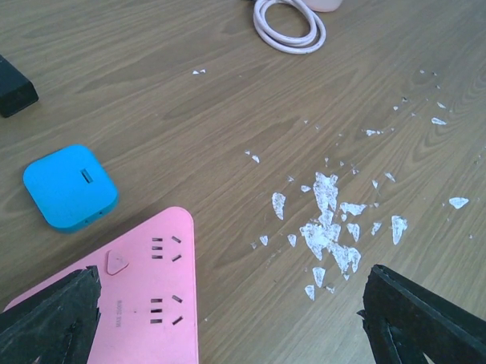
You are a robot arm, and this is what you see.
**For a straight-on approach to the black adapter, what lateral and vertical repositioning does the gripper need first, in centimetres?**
left: 18.7 centimetres, up: 2.2 centimetres

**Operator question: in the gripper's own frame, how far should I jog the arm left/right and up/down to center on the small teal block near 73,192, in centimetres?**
left: 12.4 centimetres, down: 4.7 centimetres

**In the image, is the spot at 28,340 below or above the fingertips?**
below

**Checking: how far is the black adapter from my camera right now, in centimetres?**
approx. 26.5 centimetres

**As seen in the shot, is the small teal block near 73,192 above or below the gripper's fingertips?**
above

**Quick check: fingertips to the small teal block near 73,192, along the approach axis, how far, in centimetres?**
approx. 14.7 centimetres

